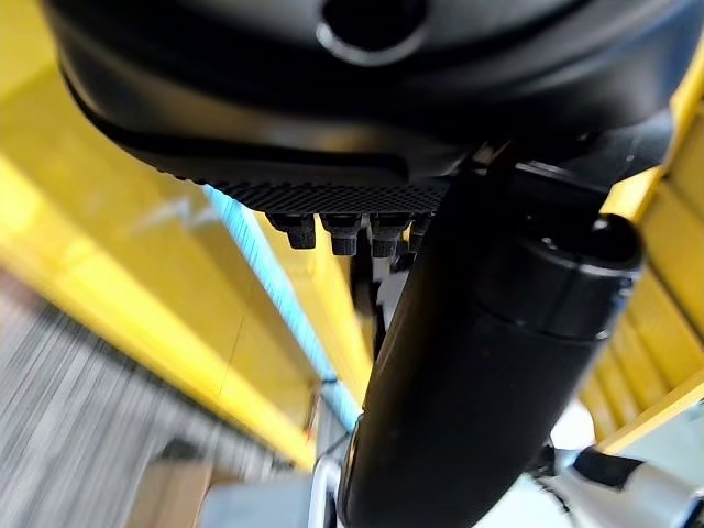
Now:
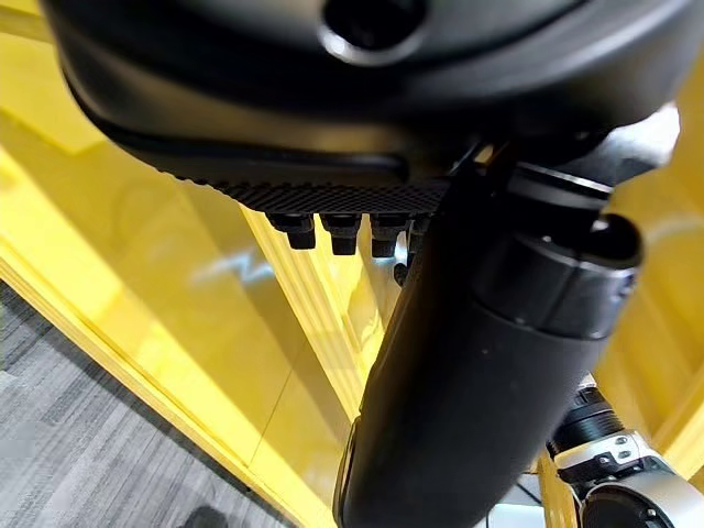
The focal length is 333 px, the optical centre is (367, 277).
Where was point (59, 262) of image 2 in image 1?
[9, 203]
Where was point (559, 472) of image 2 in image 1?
hidden
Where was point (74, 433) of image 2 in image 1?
[42, 376]
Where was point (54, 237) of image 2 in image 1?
out of view
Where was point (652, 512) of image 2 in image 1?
hidden
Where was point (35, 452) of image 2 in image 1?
[7, 395]
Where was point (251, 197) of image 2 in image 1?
on the gripper
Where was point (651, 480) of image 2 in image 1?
hidden
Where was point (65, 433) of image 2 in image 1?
[33, 376]
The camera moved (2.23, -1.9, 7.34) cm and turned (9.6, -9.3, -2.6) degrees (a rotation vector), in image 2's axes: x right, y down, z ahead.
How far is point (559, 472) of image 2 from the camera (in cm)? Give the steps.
Match in image 1: hidden, so can't triangulate
Estimated depth ≈ 26.6 cm
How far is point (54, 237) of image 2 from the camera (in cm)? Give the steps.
Match in image 1: out of view, so can't triangulate
Estimated depth ≈ 47.6 cm
